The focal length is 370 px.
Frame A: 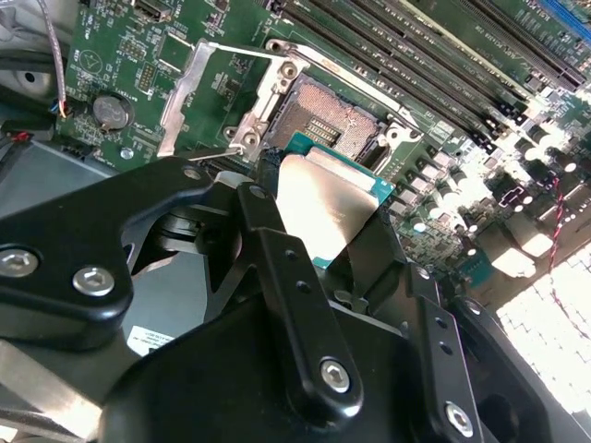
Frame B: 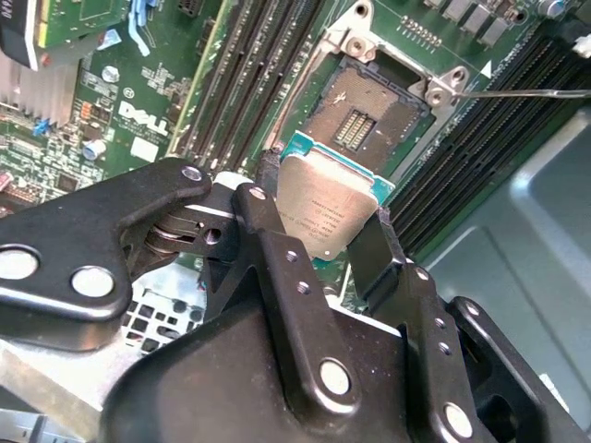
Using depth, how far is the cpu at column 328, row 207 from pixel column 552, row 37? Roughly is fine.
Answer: about 0.12m
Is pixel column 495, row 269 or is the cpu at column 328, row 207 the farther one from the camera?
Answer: pixel column 495, row 269
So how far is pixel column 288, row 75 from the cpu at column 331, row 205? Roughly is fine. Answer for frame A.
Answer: about 0.09m
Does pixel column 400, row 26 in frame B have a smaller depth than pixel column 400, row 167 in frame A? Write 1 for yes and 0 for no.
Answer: 1
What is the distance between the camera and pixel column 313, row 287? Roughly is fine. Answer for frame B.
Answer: about 0.08m
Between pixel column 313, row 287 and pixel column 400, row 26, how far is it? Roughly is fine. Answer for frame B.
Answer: about 0.14m
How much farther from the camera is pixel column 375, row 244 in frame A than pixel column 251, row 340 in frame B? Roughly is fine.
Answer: 0.08m
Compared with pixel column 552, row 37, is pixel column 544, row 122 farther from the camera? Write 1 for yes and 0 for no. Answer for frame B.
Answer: 1
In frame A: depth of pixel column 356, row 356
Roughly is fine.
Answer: about 0.08m
